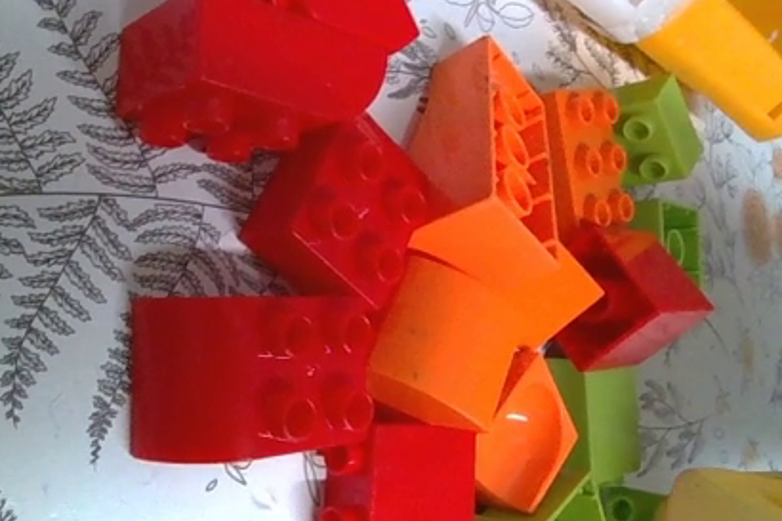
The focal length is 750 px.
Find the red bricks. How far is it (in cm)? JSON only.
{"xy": [260, 380], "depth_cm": 14.4}
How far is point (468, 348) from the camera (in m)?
0.171
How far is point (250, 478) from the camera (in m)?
0.165
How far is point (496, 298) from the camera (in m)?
0.179
